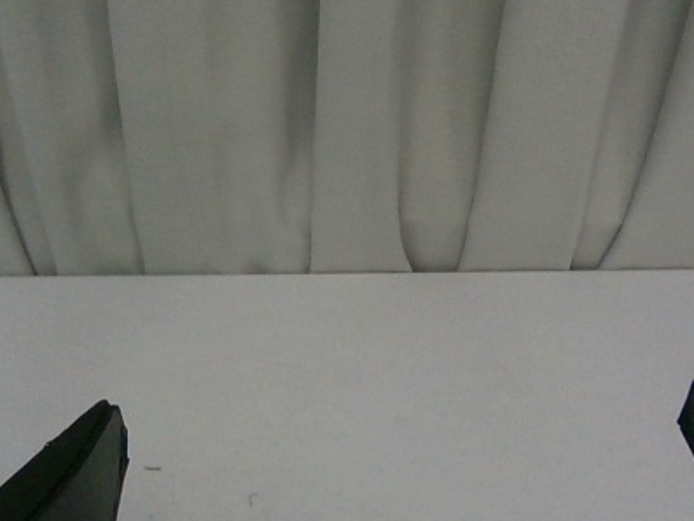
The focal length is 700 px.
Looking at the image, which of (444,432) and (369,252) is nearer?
(444,432)

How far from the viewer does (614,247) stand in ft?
2.016

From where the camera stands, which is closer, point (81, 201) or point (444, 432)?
point (444, 432)

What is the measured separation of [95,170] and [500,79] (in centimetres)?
32.2

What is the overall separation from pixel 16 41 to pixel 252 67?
16.5 centimetres

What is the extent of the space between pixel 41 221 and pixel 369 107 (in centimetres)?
29.5

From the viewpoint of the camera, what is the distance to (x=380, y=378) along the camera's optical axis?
1.673ft

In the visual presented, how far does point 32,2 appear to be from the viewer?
0.463 m

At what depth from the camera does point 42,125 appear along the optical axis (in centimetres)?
51.3

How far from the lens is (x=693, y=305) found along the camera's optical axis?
1.946 feet

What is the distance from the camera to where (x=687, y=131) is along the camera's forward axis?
1.748ft

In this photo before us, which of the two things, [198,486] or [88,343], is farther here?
[88,343]

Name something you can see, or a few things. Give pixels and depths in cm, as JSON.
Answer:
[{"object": "curtain", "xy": [336, 48], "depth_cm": 48.1}]

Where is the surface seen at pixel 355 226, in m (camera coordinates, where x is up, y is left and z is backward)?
(0.028, -0.007, -0.582)

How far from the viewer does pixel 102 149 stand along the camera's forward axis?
0.542 m

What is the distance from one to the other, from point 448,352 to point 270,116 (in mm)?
224

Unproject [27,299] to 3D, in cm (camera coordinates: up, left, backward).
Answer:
(-3.4, 27.4, -58.4)

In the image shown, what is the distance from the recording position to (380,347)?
0.539m
